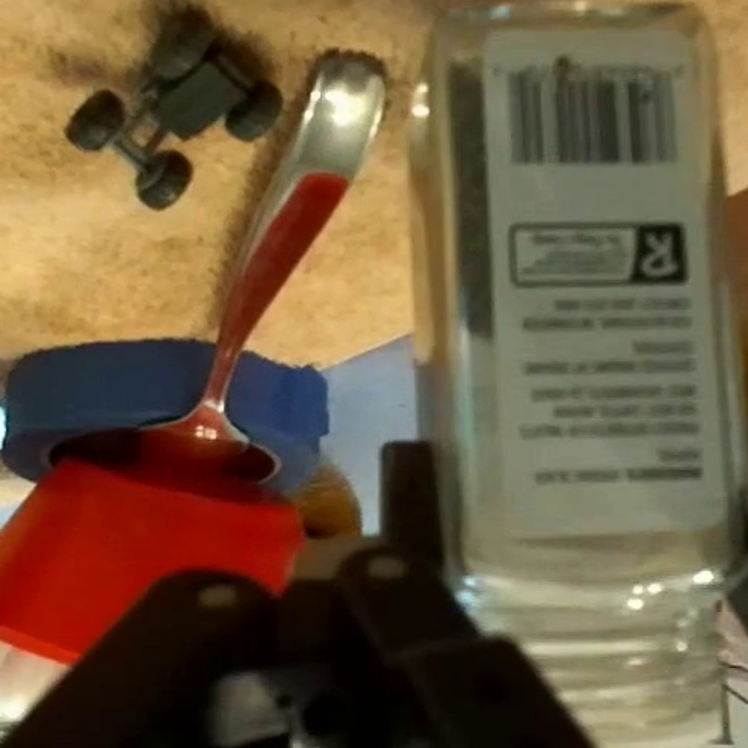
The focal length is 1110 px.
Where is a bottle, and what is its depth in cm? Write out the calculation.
Position in the image: (578, 349)
Edges: (420, 394), (740, 363)
Apparent span = sqrt((740 - 420)**2 + (394 - 363)**2) = 321 px
Actual span ~ 4.2 cm
Distance = focal length * actual span / apparent span = 1110 * 4.2 / 321 = 14.5 cm
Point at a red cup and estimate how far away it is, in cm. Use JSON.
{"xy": [114, 528], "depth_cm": 33.5}
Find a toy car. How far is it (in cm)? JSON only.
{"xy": [201, 89], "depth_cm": 21.5}
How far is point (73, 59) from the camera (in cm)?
22.1
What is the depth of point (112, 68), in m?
0.22
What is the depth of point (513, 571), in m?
0.14
